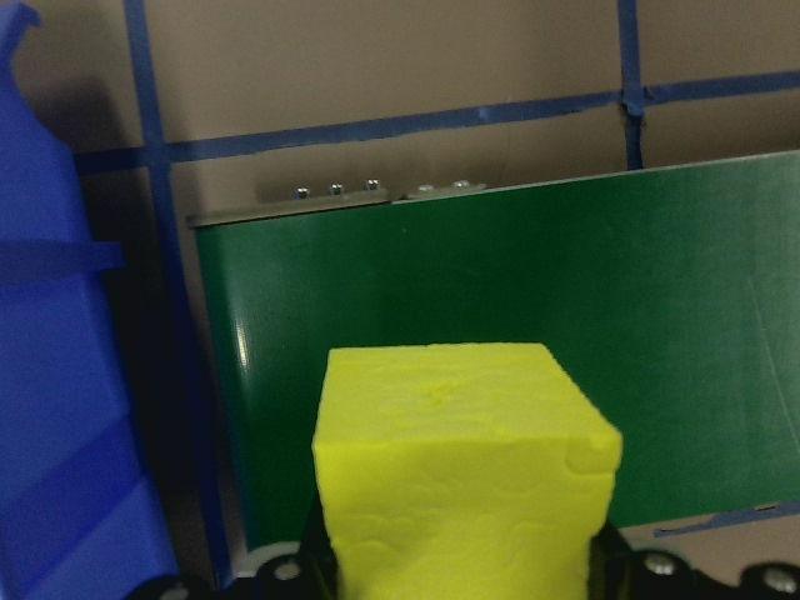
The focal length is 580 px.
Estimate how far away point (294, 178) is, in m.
0.296
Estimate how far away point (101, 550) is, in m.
0.234
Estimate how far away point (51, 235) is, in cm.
24.1
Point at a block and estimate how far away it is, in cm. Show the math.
Pixel: (465, 459)
Opposite edges: (316, 471), (614, 471)
Apparent size = 614 − 316 = 298 px
Physical size ≈ 5.8 cm
Depth = focal length × physical size ÷ apparent size = 580 × 5.8 ÷ 298 = 11.3 cm
